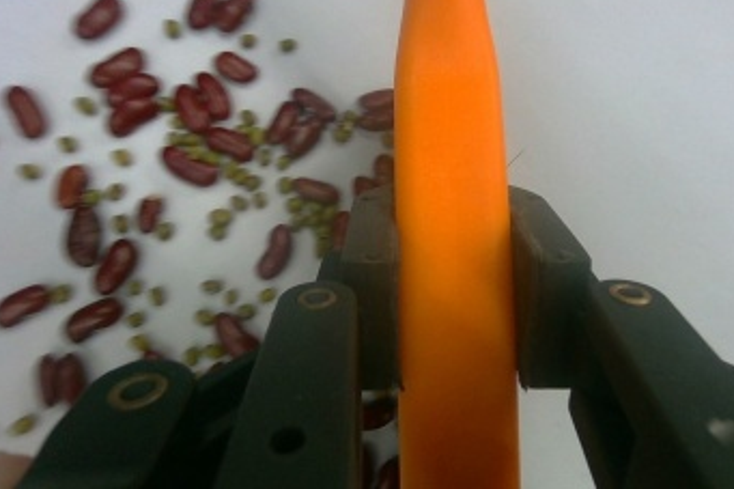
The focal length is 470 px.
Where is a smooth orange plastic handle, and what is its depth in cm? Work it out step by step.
Location: (457, 326)
Edges: (399, 231), (509, 229)
Apparent size = sqrt((509 - 399)^2 + (231 - 229)^2) = 110 px
True size ≈ 2.0 cm
Depth = focal length * true size / apparent size = 470 * 2.0 / 110 = 8.5 cm
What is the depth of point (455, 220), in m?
0.081
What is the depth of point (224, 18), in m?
0.146
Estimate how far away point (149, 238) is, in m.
0.134
